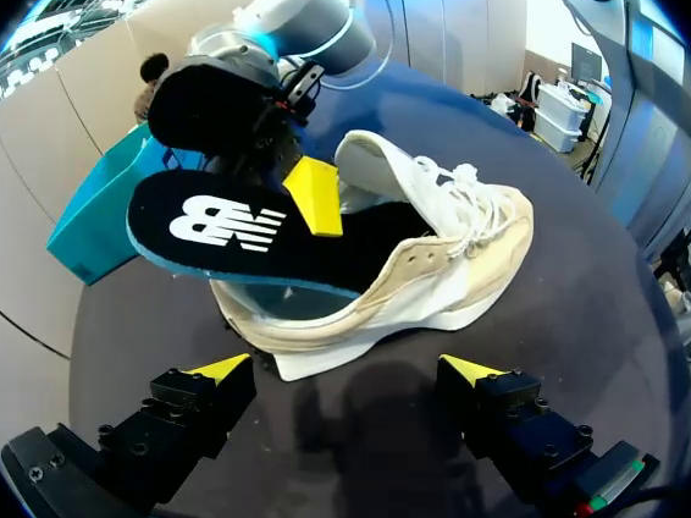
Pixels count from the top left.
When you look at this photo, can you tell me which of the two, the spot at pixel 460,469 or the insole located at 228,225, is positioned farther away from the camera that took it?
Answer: spot at pixel 460,469
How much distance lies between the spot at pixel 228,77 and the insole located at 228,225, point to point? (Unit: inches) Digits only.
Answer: 4.1
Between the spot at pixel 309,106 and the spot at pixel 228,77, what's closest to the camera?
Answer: spot at pixel 228,77
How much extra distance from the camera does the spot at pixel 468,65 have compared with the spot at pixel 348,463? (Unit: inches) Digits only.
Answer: 59.5
